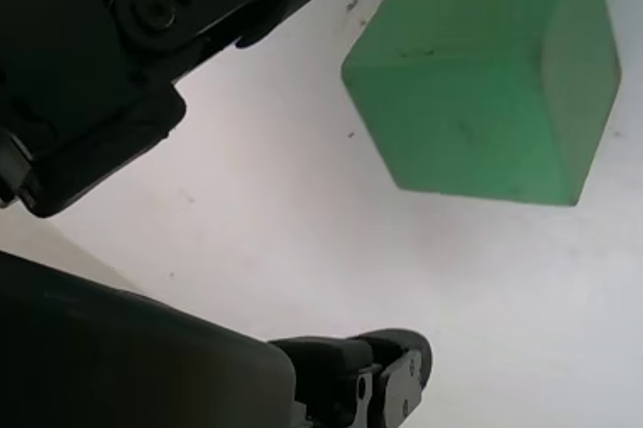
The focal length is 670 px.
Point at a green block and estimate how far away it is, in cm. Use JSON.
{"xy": [481, 88], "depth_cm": 14.8}
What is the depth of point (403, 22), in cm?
16.8
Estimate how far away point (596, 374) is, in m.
0.318
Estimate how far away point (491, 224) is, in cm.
26.8
